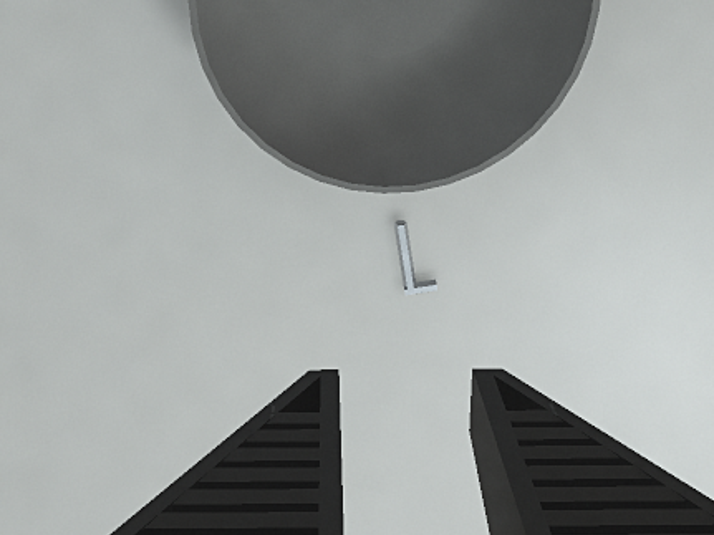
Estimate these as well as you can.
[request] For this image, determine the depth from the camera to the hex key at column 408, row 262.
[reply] Roughly 0.495 m.
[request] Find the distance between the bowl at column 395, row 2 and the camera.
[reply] It's about 0.439 m away.
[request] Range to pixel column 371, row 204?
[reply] The depth is 0.486 m.
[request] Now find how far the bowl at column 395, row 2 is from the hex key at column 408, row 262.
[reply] Somewhere around 0.125 m.
